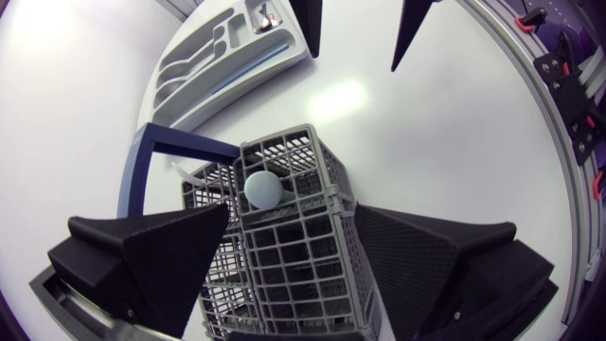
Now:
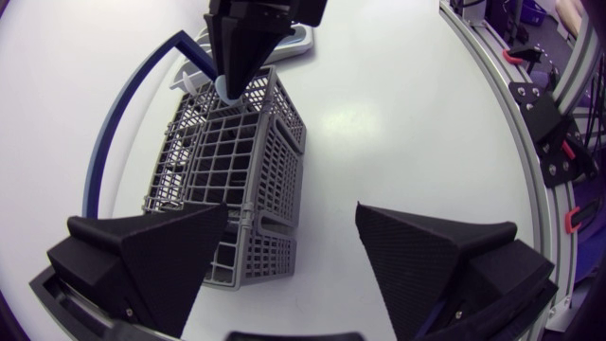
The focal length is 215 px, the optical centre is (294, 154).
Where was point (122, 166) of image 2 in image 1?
hidden
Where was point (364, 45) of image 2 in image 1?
[368, 37]
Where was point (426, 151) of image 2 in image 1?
[478, 158]
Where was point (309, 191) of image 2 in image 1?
hidden
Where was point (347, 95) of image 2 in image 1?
[376, 109]
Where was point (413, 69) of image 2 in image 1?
[435, 58]
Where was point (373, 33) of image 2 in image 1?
[371, 18]
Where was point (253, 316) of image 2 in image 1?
out of view
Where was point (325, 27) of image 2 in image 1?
hidden
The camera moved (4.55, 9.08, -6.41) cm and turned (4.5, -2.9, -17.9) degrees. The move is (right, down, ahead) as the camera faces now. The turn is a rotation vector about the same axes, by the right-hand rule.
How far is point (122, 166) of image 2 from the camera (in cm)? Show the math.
In image 1: hidden, so can't triangulate
Estimated depth ≈ 49.6 cm
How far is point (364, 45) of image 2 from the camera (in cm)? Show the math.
In image 1: (368, 37)
Lens distortion: too large to triangulate
Estimated depth ≈ 35.4 cm
